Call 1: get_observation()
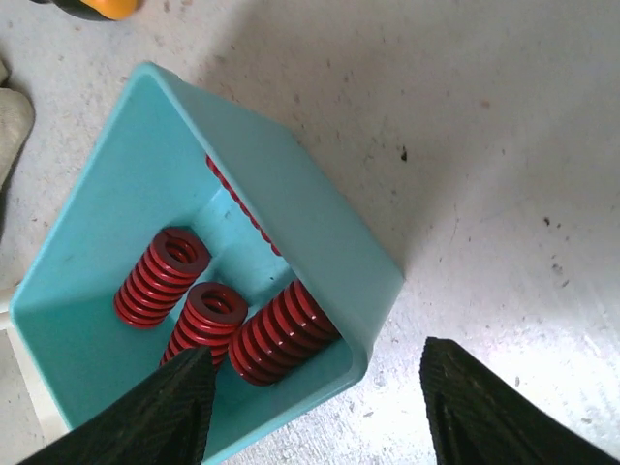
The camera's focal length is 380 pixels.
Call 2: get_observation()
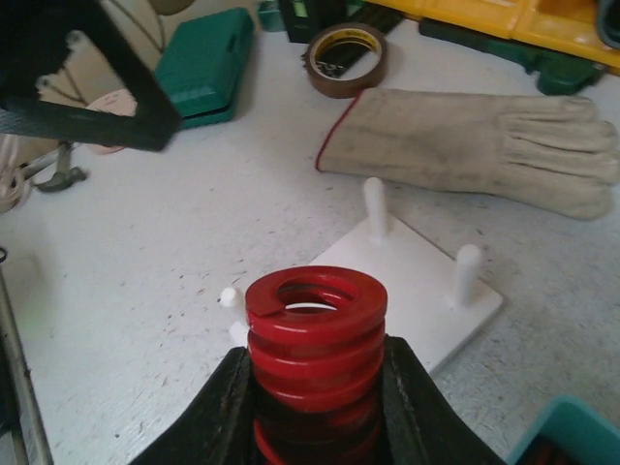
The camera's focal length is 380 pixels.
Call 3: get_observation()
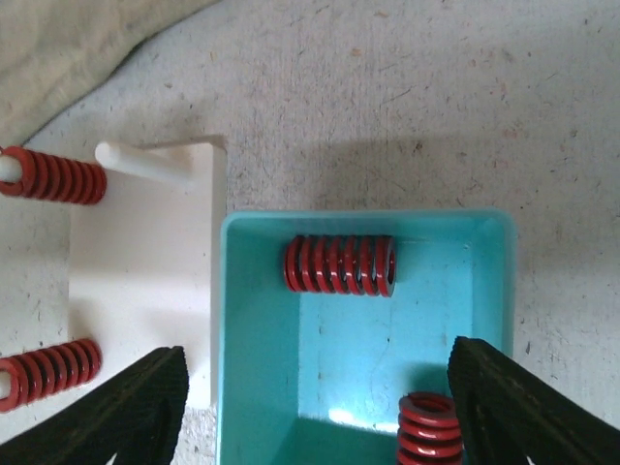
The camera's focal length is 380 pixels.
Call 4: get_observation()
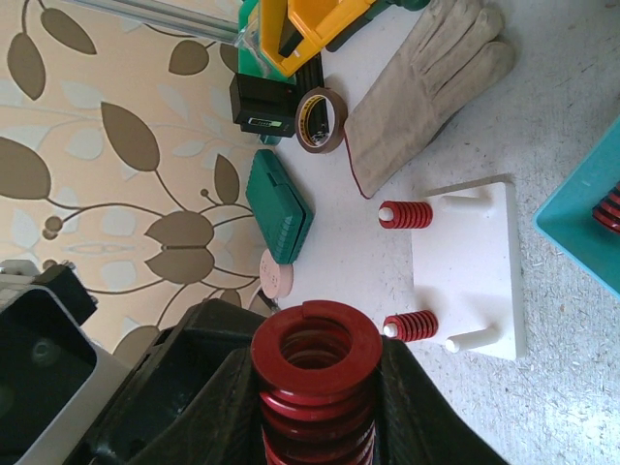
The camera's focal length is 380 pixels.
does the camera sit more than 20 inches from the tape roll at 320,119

Yes.

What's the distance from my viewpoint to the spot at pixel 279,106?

26.1 inches.

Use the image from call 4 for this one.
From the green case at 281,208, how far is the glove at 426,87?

13.0 inches.

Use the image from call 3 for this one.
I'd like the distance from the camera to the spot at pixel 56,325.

11.0 inches.

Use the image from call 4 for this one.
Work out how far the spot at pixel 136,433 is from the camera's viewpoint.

5.1 inches.

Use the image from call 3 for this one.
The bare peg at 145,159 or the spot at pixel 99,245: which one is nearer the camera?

The bare peg at 145,159.

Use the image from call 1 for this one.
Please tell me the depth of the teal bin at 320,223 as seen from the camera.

4.8 inches.

